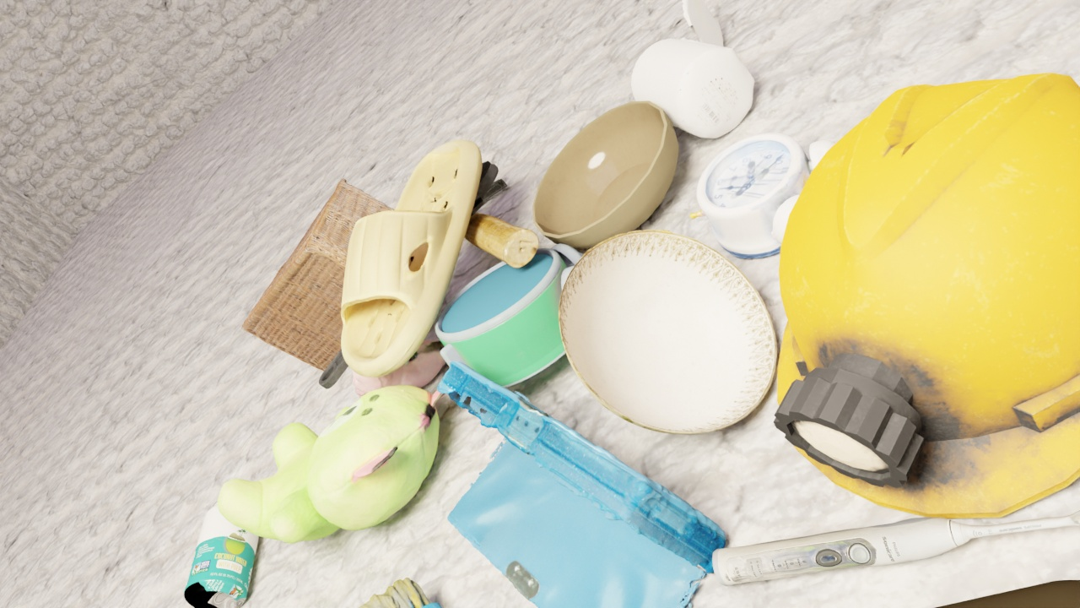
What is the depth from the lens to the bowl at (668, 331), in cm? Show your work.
Opposite edges: (561, 331), (775, 331)
Physical size parallel to the image plane ≈ 14.3 cm
Apparent size = 775 - 561 = 214 px
Focal length ≈ 770 px
Distance = focal length · physical size / apparent size = 770 · 14.3 / 214 = 51.5 cm
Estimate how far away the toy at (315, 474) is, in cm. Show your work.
Opposite edges: (219, 513), (440, 427)
Physical size parallel to the image plane ≈ 20.3 cm
Apparent size = √((440 - 219)² + (513 - 427)²) = 237 px
Distance = focal length · physical size / apparent size = 770 · 20.3 / 237 = 66.0 cm
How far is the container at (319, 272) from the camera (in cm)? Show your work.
Opposite edges: (376, 199), (282, 351)
Physical size parallel to the image plane ≈ 19.5 cm
Apparent size = √((376 - 282)² + (351 - 199)²) = 179 px
Distance = focal length · physical size / apparent size = 770 · 19.5 / 179 = 83.9 cm
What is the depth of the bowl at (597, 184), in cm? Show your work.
Opposite edges: (545, 236), (667, 115)
Physical size parallel to the image plane ≈ 15.6 cm
Apparent size = √((667 - 545)² + (236 - 115)²) = 172 px
Distance = focal length · physical size / apparent size = 770 · 15.6 / 172 = 69.8 cm
